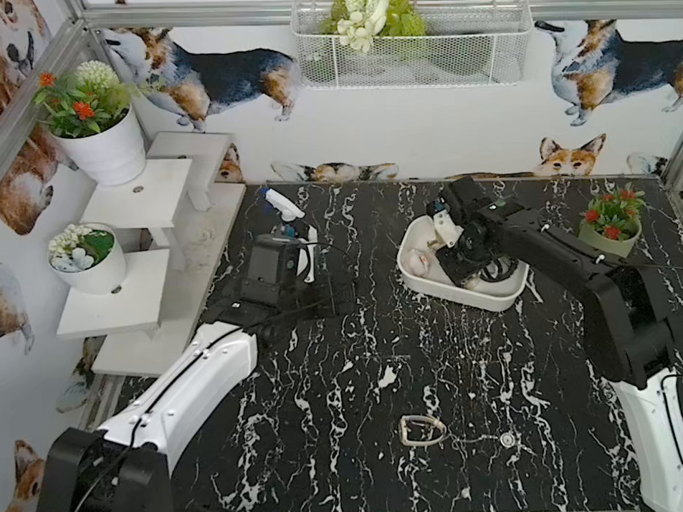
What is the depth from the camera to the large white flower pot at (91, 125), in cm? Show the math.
Opposite edges: (75, 66), (107, 184)
True span ≈ 19.3 cm
Apparent span = √((107 − 75)² + (184 − 66)²) = 122 px
Focal length ≈ 540 px
Distance from the camera = focal length × true span ÷ apparent span = 540 × 19.3 ÷ 122 = 85.4 cm
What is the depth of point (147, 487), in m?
0.412
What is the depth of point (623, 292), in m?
0.647
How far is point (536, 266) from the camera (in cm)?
71.0
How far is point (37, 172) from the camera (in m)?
0.827
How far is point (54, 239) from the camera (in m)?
0.807
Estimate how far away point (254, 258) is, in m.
0.666
